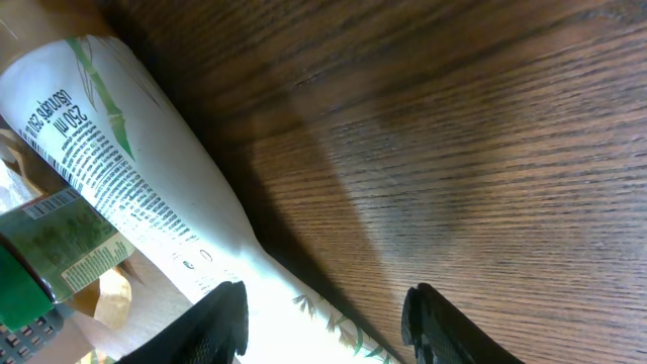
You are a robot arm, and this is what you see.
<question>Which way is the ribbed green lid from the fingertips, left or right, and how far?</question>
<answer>17.0 cm to the left.</answer>
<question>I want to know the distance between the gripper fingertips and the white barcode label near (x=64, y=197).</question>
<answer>20.9 cm.</answer>
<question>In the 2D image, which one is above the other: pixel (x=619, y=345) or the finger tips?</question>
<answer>The finger tips.</answer>
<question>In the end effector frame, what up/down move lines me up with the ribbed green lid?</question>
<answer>7.1 cm down.</answer>
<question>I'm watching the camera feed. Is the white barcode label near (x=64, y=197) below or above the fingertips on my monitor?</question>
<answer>Above.</answer>
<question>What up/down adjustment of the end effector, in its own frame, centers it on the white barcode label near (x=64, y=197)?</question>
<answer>2.8 cm down.</answer>
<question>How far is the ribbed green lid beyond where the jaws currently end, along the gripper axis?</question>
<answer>6.8 cm.</answer>
